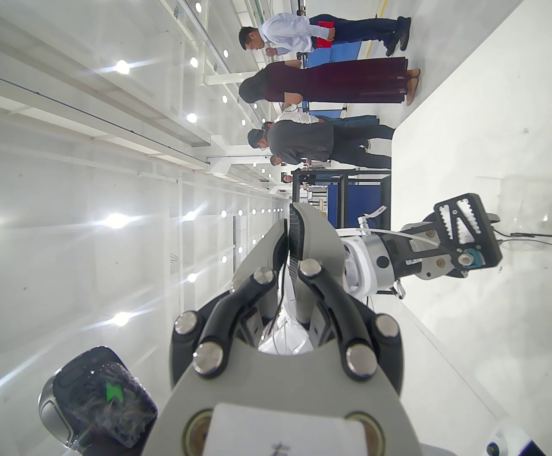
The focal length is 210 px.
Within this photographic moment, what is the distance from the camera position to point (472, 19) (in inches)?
42.57

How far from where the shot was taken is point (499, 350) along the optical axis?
0.979 ft

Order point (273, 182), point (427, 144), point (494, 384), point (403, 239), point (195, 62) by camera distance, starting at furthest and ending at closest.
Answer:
point (273, 182) → point (195, 62) → point (427, 144) → point (494, 384) → point (403, 239)

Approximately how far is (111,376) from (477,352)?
0.732 metres

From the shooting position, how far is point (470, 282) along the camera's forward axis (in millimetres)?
378

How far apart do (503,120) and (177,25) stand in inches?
196.05

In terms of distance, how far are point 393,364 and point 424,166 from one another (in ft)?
2.051

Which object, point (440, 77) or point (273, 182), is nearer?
point (440, 77)

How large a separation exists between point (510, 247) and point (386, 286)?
0.209 metres

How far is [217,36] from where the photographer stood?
13.248ft

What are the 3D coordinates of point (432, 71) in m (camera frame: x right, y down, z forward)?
(1.157, -1.159, 1.543)

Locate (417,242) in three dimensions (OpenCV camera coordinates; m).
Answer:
(0.159, 0.025, 0.244)

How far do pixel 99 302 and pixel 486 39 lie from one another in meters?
3.777

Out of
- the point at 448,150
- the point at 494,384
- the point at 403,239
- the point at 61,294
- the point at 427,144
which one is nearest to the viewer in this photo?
the point at 403,239

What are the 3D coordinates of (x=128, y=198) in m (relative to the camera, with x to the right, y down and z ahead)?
(-2.231, -0.319, 2.875)

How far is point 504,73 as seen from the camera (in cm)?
28.7

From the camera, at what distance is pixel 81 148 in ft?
7.594

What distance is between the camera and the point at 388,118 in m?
2.437

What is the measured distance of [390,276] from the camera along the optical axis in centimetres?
25.8

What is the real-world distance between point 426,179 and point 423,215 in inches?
3.77

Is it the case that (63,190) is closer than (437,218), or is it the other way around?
(437,218)

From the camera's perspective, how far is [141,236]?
3078 millimetres

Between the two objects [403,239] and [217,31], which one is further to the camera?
[217,31]
